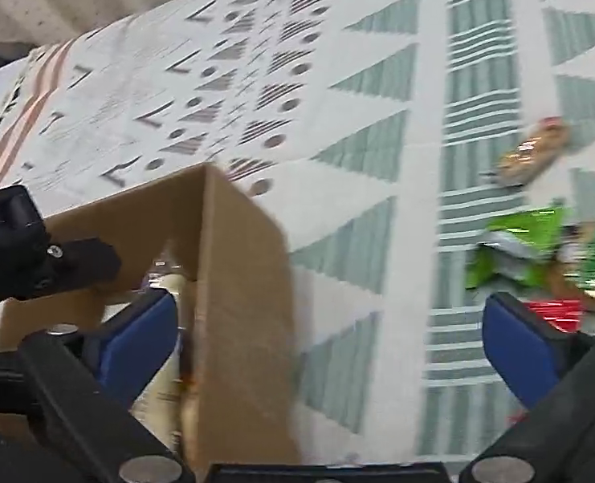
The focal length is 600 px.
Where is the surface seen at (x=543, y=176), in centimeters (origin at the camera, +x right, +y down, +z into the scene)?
(14.3, -3.5, 32.8)

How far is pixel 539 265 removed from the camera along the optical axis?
0.900ft

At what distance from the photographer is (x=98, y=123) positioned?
2.011ft

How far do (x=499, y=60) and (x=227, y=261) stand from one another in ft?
0.829

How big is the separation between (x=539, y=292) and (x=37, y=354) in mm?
257

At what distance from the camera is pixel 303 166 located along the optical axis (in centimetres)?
42.5

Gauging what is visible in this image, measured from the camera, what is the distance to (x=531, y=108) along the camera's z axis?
1.179 feet

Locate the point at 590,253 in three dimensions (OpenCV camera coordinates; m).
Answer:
(0.140, 0.009, 0.265)

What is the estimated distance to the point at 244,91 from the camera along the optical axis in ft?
1.735

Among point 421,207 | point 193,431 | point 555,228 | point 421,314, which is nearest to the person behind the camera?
point 193,431

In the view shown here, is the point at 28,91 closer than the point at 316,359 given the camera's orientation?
No

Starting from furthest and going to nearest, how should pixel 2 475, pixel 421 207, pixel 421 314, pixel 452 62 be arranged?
pixel 452 62 → pixel 421 207 → pixel 421 314 → pixel 2 475

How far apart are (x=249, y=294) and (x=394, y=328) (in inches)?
3.23

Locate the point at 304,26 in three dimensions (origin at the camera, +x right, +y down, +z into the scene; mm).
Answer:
(6, -202, 541)

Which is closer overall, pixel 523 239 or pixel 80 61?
pixel 523 239

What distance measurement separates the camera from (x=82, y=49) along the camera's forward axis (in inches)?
29.43

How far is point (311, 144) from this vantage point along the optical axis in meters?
0.436

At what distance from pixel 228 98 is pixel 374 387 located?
33.0 centimetres

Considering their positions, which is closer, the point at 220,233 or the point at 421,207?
the point at 220,233

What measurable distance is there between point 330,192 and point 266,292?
0.371 ft

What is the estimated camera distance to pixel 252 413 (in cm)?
26.1

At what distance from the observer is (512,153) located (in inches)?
13.03

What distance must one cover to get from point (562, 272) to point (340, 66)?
0.922ft
